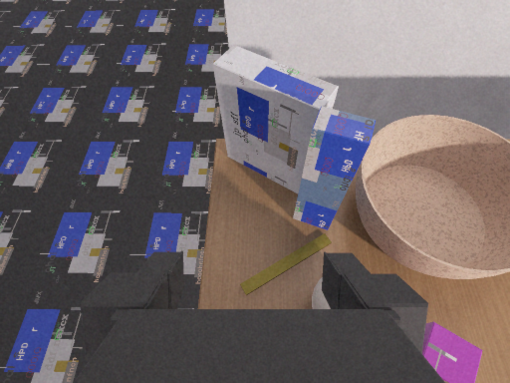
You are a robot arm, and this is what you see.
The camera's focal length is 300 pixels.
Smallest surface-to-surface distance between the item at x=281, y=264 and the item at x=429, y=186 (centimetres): 4.0 centimetres
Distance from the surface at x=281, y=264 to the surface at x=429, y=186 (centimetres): 21.7 centimetres
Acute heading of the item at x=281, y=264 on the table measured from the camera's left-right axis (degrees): 31 degrees
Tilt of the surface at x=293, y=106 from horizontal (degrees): 90 degrees
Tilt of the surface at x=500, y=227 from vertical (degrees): 23 degrees
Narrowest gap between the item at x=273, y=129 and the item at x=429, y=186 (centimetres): 4.5 centimetres
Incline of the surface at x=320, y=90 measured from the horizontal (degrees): 0 degrees
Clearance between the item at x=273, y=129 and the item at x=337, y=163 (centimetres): 0.8 centimetres
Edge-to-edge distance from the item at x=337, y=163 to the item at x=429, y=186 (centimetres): 1.5 centimetres
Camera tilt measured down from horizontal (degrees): 60 degrees
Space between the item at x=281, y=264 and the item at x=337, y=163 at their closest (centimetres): 0.6 centimetres
